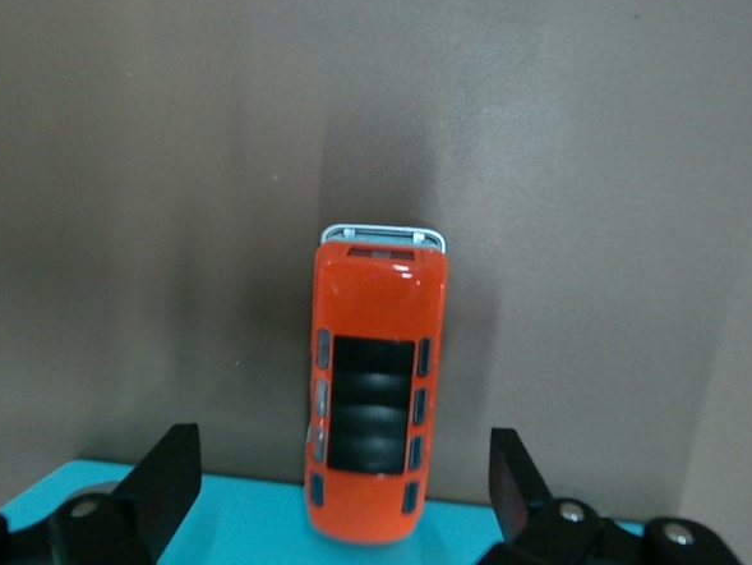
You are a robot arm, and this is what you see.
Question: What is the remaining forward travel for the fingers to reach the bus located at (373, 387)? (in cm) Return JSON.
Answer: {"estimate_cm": 1.0}

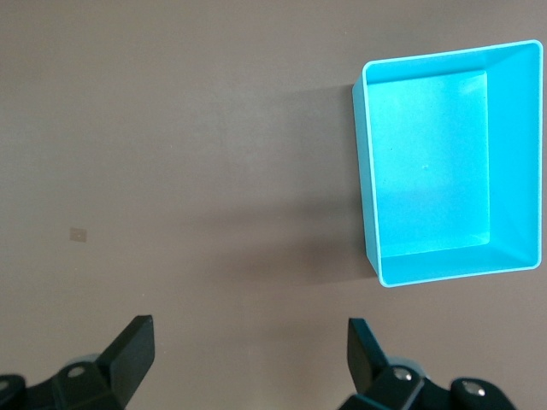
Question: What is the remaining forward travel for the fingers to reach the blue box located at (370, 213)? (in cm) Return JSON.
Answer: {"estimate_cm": 35.3}

